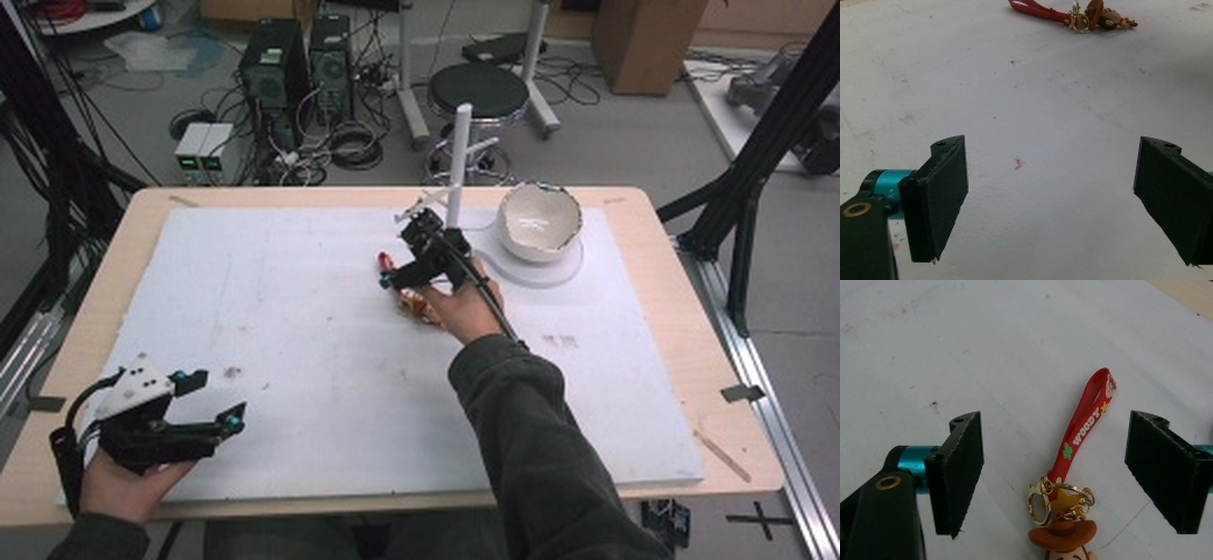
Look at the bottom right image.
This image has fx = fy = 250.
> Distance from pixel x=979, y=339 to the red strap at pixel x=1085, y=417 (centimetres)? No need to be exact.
around 12 cm
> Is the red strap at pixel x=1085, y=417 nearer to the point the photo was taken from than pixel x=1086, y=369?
yes
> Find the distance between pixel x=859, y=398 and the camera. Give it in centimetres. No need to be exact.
around 21 cm
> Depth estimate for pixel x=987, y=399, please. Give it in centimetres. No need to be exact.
around 21 cm
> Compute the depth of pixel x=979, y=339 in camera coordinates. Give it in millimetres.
around 235 mm
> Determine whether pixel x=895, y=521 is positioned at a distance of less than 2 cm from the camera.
no
